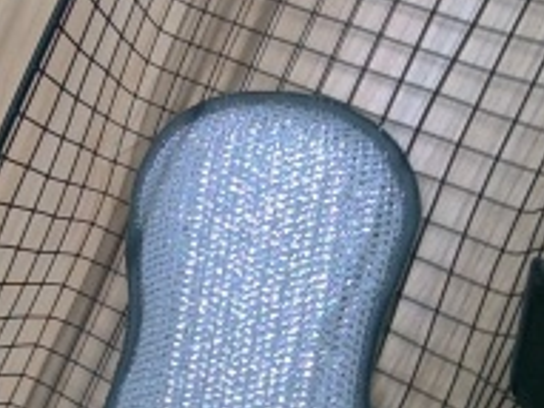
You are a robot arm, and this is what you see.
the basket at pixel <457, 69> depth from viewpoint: 22cm.
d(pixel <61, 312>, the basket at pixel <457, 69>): 17cm.
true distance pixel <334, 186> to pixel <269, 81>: 6cm.
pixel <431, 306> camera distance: 21cm.
